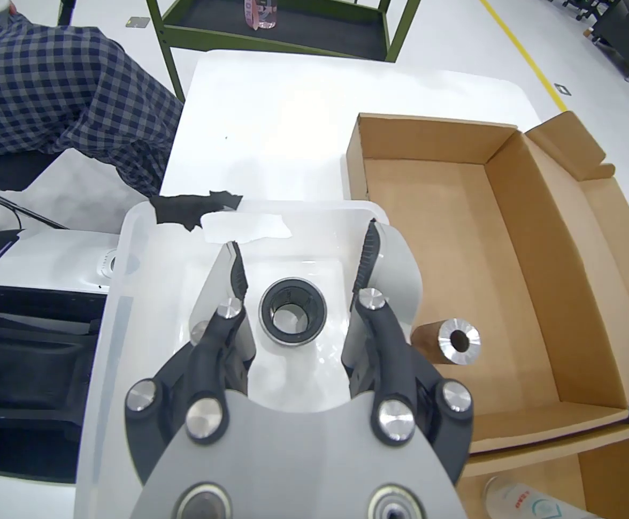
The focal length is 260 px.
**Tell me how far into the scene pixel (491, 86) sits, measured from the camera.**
42 cm

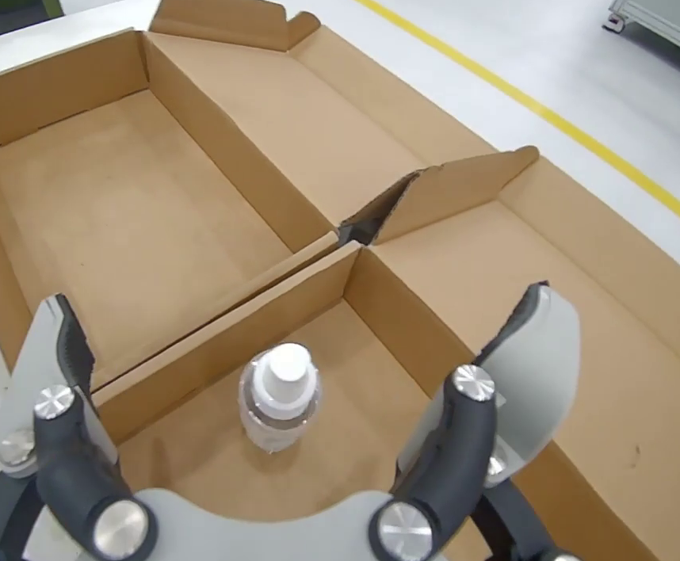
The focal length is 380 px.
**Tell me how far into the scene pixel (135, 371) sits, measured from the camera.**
19 cm

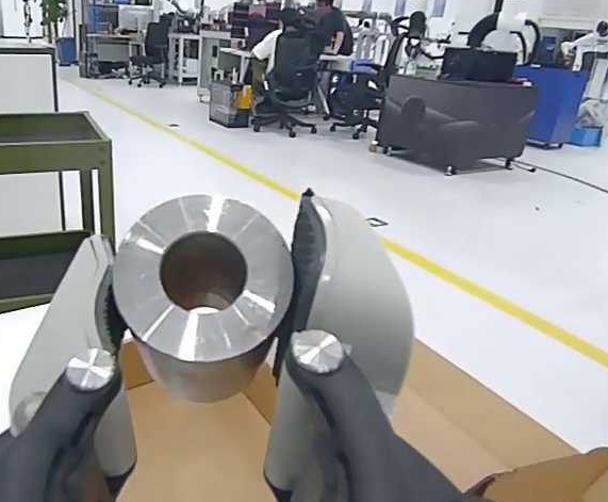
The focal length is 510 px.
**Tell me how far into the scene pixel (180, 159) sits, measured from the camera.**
327 cm

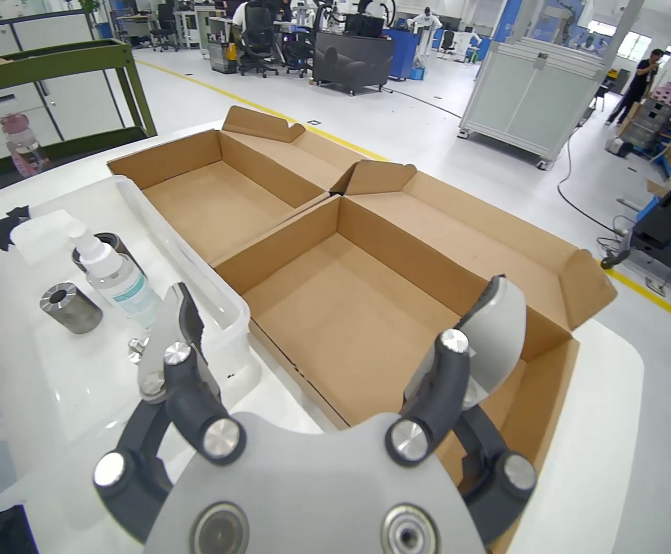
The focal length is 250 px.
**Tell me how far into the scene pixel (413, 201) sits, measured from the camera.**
47 cm

